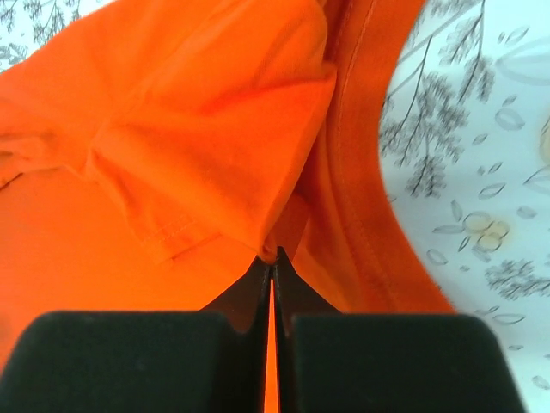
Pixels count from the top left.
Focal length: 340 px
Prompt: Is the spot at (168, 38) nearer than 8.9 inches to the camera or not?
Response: Yes

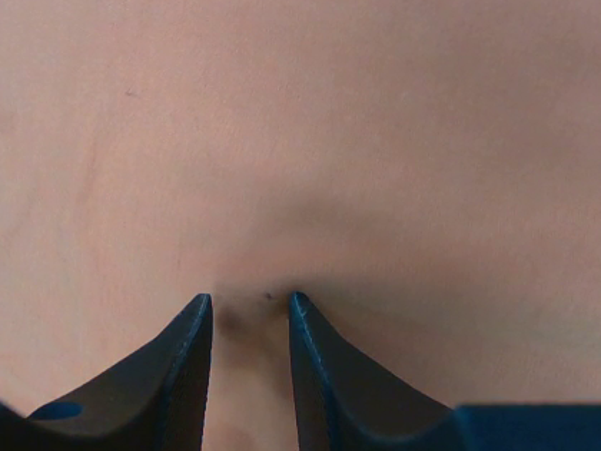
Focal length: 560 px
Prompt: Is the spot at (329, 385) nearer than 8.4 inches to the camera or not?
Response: Yes

